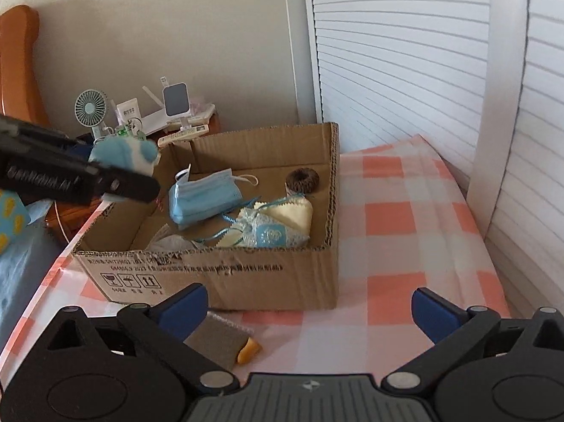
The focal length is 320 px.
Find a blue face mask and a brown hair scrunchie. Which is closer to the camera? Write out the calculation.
Blue face mask: at (199, 200), depth ≈ 33.3 cm
Brown hair scrunchie: at (301, 181), depth ≈ 37.1 cm
Depths: 33.3 < 37.1
Closer to the camera: blue face mask
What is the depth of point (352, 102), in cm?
75.1
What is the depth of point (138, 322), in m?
0.08
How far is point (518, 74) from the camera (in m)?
0.24
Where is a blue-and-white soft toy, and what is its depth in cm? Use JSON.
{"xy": [133, 154], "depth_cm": 17.6}
